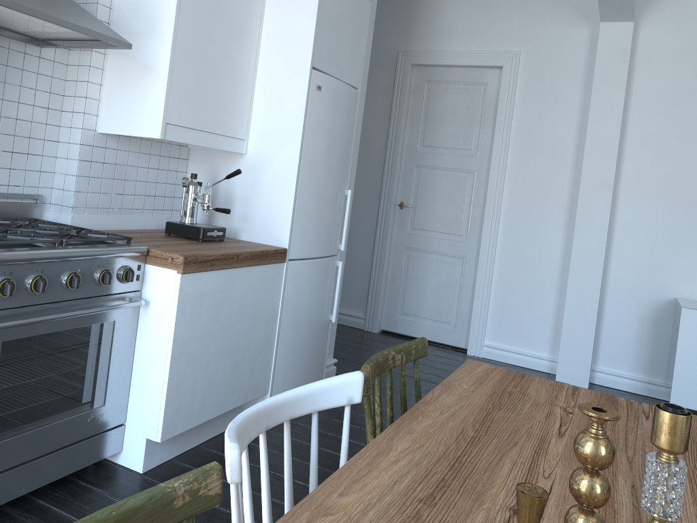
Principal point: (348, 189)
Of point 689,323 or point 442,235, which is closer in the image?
point 689,323

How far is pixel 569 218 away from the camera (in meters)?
4.60

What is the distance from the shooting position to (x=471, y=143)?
5.01 meters

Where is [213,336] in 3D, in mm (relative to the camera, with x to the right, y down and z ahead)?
(-580, 626, 2571)

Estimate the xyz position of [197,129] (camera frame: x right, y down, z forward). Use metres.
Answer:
(-0.70, -0.28, 2.80)

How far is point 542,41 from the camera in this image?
4751mm

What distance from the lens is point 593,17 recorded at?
4597 mm

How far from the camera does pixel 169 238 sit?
286cm

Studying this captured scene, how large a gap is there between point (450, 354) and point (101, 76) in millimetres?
3375

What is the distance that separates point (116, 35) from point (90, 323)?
111 cm

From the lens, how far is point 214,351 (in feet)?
8.49

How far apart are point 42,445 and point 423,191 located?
3.64m

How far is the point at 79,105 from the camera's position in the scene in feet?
8.83

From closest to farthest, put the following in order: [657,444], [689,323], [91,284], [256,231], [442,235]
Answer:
[657,444], [91,284], [256,231], [689,323], [442,235]

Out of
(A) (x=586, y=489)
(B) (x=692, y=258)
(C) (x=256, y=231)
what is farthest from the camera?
(B) (x=692, y=258)

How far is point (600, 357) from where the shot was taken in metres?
4.46

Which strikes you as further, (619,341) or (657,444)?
(619,341)

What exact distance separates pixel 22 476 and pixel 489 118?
4.02 meters

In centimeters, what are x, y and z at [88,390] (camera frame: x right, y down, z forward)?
(-97, 74, 222)

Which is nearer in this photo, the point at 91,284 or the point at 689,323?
the point at 91,284

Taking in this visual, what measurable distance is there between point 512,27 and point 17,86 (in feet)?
12.1

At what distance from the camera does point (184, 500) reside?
0.77 meters

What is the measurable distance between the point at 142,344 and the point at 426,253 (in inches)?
123
